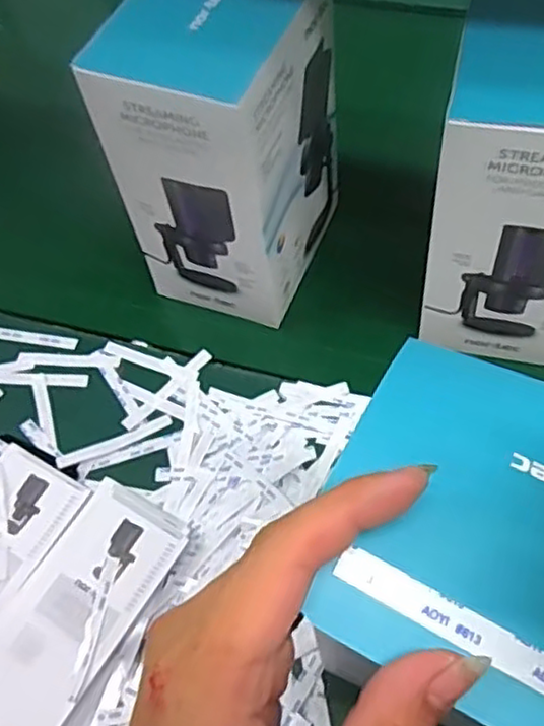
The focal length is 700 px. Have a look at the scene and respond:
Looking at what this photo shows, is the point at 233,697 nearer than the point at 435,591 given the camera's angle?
Yes

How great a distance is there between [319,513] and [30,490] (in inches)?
15.07

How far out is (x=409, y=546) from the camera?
0.698ft

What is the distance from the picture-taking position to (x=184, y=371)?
0.570m

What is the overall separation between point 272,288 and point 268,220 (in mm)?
76

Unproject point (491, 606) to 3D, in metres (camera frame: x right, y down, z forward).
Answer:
(0.065, 0.072, 0.205)

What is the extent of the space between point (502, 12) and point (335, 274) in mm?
304

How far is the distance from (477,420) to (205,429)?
32.3 centimetres

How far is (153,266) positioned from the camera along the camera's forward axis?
1.947 ft

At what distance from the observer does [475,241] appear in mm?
446

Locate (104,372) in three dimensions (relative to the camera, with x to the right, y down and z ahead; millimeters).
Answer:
(-138, 7, 581)

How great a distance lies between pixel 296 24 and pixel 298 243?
17.8cm

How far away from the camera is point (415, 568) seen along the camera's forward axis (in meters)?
0.209

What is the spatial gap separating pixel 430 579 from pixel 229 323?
0.484 metres

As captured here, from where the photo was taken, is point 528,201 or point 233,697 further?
point 528,201

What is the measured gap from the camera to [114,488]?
51.8cm

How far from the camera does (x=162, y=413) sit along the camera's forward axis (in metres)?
0.557

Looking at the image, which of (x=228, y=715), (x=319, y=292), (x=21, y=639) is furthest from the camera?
(x=319, y=292)

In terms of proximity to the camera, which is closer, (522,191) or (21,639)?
(522,191)

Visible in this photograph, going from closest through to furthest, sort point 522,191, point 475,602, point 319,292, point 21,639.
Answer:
point 475,602 → point 522,191 → point 21,639 → point 319,292

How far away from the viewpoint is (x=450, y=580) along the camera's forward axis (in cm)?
20.8

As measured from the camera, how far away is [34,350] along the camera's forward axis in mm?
605

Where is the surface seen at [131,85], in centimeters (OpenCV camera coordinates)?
(-8.4, -16.6, 41.8)
